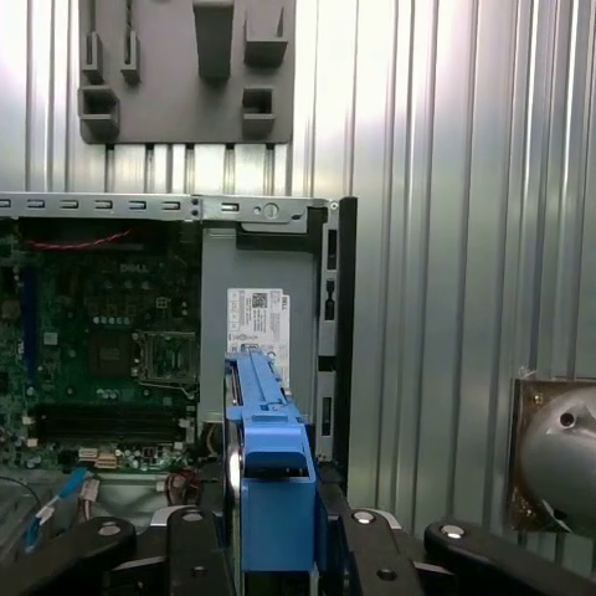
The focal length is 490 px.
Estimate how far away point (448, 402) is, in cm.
49.9
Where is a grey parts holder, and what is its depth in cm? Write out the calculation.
Location: (178, 71)
Endpoints: (81, 72), (293, 72)
Span in the image = 293 - 81 = 212 px
Physical span ~ 20.2 cm
Depth = focal length * physical span / span in the image = 490 * 20.2 / 212 = 46.7 cm
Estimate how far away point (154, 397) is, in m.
0.479
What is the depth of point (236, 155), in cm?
48.4
